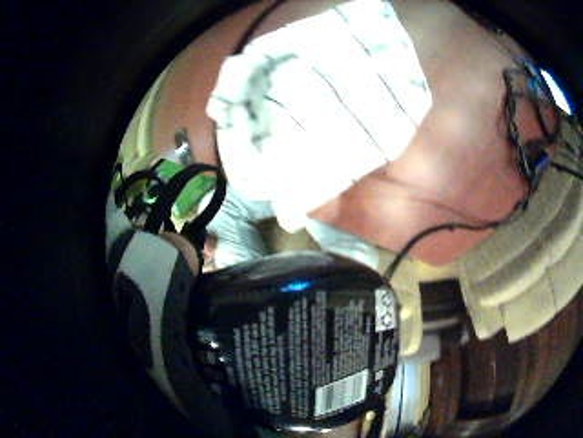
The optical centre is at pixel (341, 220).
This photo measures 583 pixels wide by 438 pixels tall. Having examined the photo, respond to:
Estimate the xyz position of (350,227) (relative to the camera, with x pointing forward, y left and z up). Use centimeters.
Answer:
(25.4, -1.5, -1.0)

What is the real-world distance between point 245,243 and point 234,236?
0.044m

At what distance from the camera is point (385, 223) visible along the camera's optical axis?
0.800ft

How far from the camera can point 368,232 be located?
0.259 m

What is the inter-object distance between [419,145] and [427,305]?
132.3 cm

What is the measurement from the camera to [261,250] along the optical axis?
460 millimetres

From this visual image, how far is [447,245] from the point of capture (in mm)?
258

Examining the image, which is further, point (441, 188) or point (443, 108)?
point (441, 188)

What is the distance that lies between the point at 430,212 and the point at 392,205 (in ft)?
0.223

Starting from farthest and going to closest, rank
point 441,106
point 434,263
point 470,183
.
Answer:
point 434,263 → point 470,183 → point 441,106

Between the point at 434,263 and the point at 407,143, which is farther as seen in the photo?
the point at 434,263

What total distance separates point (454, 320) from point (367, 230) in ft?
4.339

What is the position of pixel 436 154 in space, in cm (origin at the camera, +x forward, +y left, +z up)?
(15.1, -11.8, 8.4)

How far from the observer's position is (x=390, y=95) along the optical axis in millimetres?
113

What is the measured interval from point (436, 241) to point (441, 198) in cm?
10.6

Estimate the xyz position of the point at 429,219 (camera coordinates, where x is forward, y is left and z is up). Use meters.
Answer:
(0.225, -0.146, 0.002)

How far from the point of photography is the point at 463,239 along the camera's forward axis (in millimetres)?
242

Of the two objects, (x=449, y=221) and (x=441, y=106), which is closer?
(x=441, y=106)

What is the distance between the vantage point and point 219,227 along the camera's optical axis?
1.189ft

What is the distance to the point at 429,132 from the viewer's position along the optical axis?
135 millimetres

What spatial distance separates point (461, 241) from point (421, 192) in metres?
0.168

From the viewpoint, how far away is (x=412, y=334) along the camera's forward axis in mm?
595

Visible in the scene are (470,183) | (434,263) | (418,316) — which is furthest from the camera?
(418,316)
